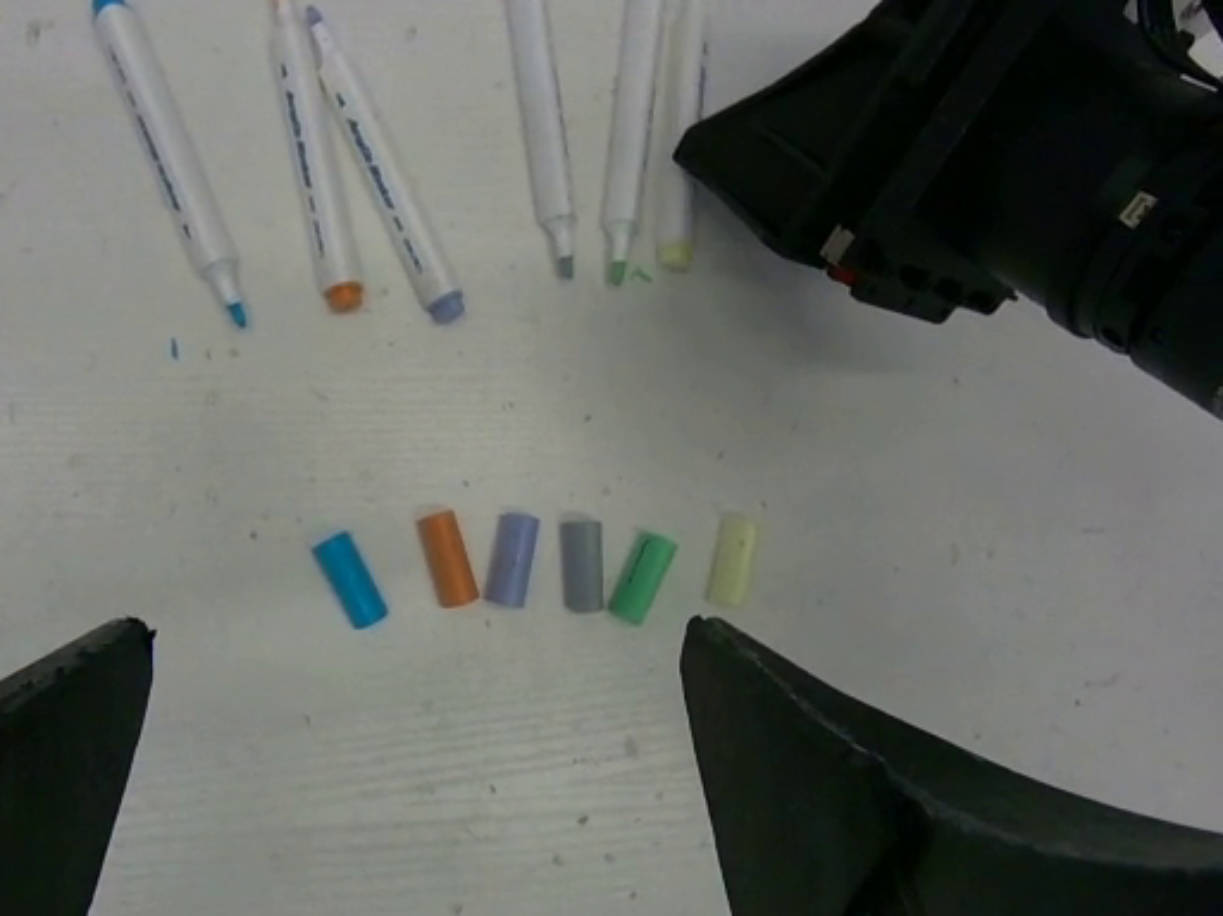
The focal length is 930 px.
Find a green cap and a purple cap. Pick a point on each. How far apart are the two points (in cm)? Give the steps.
Green cap: at (652, 554), depth ≈ 31.4 cm
Purple cap: at (516, 530), depth ≈ 30.7 cm
Gap across the image ≈ 4.7 cm
Depth gap = 31.4 - 30.7 = 0.7 cm
Total distance = √(gap across the image² + depth gap²) = √(4.7² + 0.7²) = 4.8 cm
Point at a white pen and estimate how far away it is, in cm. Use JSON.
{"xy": [122, 36], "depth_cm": 28.8}
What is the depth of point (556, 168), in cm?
31.4
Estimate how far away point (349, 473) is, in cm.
30.3
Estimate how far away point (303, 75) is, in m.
0.299
